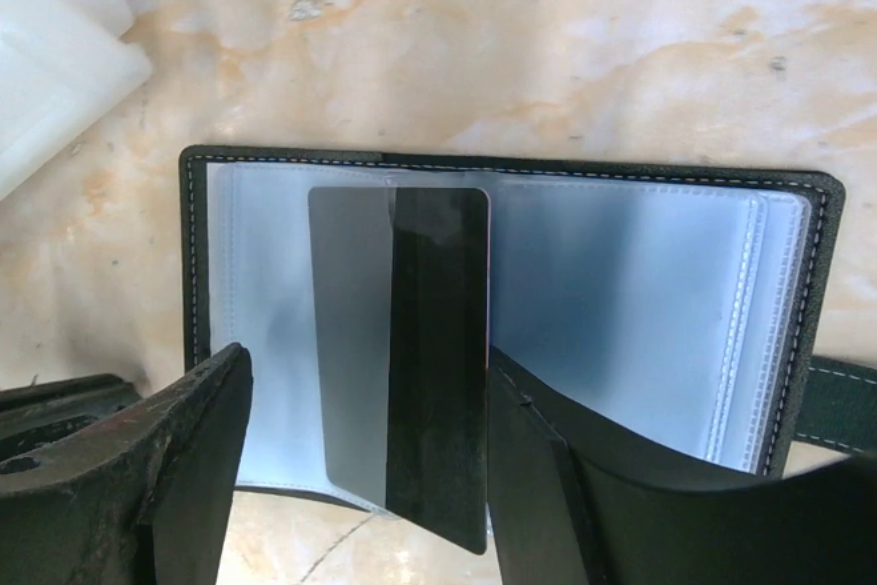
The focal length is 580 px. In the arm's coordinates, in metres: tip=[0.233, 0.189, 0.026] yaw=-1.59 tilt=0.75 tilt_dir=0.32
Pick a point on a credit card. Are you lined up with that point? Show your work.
Credit card: at (353, 349)
Going straight down, the gripper lands at: (367, 349)
Gap right in the picture ≈ -0.005 m
Gap up in the picture ≈ -0.001 m
Picture right, in the arm's axes = (cos(yaw), sin(yaw)) = (cos(-1.59), sin(-1.59)) = (-0.019, -1.000)
Picture up, in the arm's axes = (-sin(yaw), cos(yaw)) = (1.000, -0.019)
Move = gap right × picture right + gap up × picture up = -0.005 × (-0.019, -1.000) + (-0.001) × (1.000, -0.019) = (-0.001, 0.005) m
Target = tip + move = (0.233, 0.189) + (-0.001, 0.005) = (0.232, 0.194) m
Length of the move = √((-0.001)² + 0.005²) = 0.005 m
Lined up (within 0.02 m)? 0.005 < 0.02, so yes
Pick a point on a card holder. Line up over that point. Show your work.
Card holder: at (639, 297)
Going straight down, the gripper lands at: (367, 349)
Gap right in the picture ≈ 0.066 m
Gap up in the picture ≈ 0.017 m
Picture right, in the arm's axes = (cos(yaw), sin(yaw)) = (cos(-1.59), sin(-1.59)) = (-0.019, -1.000)
Picture up, in the arm's axes = (-sin(yaw), cos(yaw)) = (1.000, -0.019)
Move = gap right × picture right + gap up × picture up = 0.066 × (-0.019, -1.000) + 0.017 × (1.000, -0.019) = (0.016, -0.066) m
Target = tip + move = (0.233, 0.189) + (0.016, -0.066) = (0.249, 0.123) m
Length of the move = √(0.016² + (-0.066)²) = 0.068 m
Lined up before moving (within 0.02 m)? 0.068 ≥ 0.02, so no
